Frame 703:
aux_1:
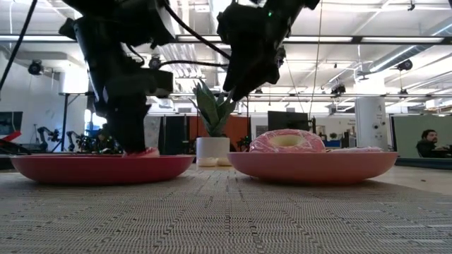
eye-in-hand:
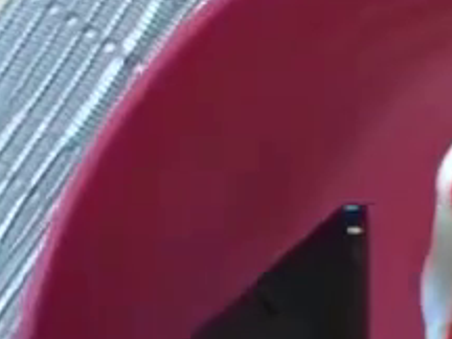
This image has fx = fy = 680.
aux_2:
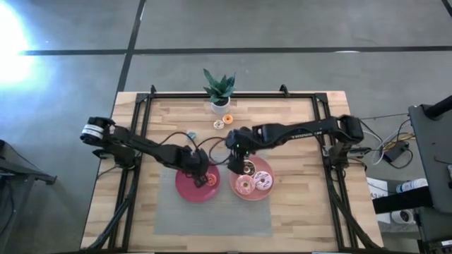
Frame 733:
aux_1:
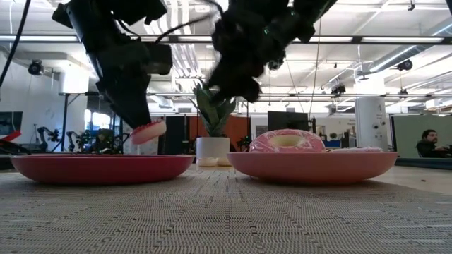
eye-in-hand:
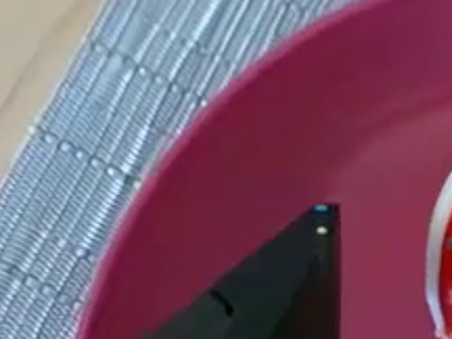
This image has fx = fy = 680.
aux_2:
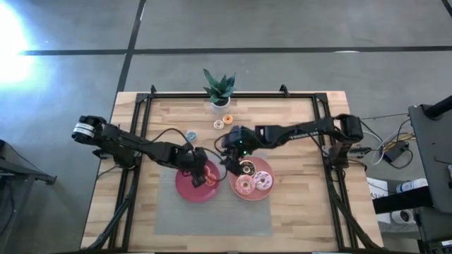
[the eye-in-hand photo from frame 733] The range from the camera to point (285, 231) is 9.6 cm.
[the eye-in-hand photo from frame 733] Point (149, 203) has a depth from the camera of 14.7 cm.
